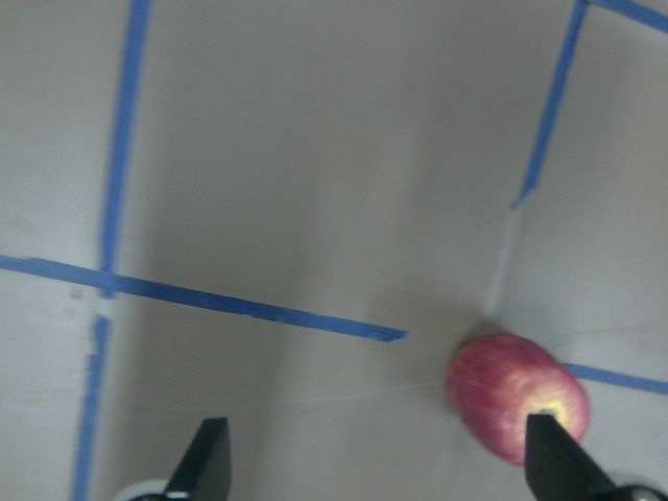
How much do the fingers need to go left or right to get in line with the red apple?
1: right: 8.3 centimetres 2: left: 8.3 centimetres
1: right: 8.3 centimetres
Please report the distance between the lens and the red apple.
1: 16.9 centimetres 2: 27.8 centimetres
2: 27.8 centimetres
